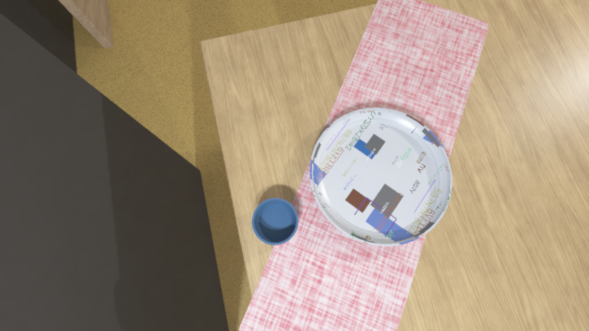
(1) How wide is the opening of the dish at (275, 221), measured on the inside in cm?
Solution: 6.6
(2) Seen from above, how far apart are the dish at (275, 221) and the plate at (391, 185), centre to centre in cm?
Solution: 19.1
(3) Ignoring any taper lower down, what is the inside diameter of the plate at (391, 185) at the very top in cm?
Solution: 23.0
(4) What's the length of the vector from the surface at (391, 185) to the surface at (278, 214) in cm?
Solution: 19.9
